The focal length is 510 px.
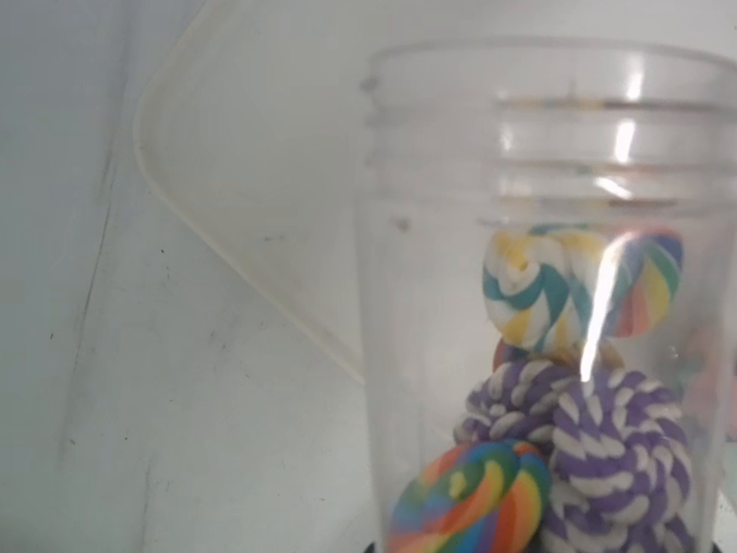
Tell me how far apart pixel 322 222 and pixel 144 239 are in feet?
0.30

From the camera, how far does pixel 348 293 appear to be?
260mm

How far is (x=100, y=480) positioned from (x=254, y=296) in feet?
0.40

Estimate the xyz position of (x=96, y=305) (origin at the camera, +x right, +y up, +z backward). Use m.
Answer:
(-0.125, -0.014, -0.308)

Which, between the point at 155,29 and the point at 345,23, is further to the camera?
the point at 155,29

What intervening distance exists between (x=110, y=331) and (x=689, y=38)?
0.31 m

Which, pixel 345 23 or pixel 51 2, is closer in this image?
pixel 345 23

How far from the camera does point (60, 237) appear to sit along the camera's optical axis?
31.1 cm

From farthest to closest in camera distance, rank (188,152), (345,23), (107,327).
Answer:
(107,327) → (188,152) → (345,23)

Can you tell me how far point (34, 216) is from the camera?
1.031 feet

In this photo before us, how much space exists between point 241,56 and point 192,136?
4.2cm

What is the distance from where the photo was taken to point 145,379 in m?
0.30

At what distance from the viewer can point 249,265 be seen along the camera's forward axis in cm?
27.5

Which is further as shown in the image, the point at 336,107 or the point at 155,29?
the point at 155,29

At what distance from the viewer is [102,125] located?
0.976 ft

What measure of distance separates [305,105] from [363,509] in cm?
18.8

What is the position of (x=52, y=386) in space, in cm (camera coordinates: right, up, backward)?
(-14.9, -5.2, -32.1)

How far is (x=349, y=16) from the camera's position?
248 mm

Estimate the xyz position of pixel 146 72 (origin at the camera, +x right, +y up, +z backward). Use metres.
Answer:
(-0.097, 0.090, -0.285)

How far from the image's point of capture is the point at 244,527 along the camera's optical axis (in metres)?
0.29

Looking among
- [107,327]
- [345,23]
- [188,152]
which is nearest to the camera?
[345,23]

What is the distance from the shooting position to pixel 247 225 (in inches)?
10.79

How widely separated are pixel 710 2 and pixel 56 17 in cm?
30.6
